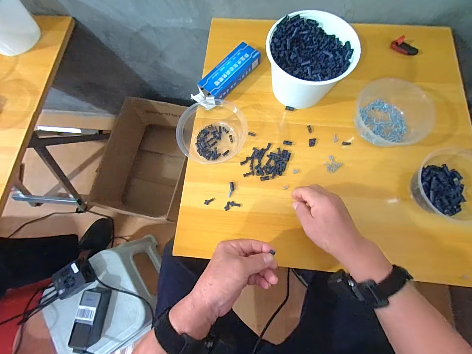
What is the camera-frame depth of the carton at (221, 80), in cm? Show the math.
Edges: (197, 102), (255, 49)
Physical size across the view ≈ 18.0 cm
Size in pixels = √((255 − 197)² + (102 − 49)²) = 79 px
Focal length ≈ 220 px
Depth = focal length × physical size ÷ size in pixels = 220 × 18.0 ÷ 79 = 50.1 cm
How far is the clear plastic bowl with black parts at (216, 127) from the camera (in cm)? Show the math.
Edges: (175, 131), (248, 131)
Physical size across the view ≈ 15.0 cm
Size in pixels = 248 − 175 = 73 px
Depth = focal length × physical size ÷ size in pixels = 220 × 15.0 ÷ 73 = 45.2 cm
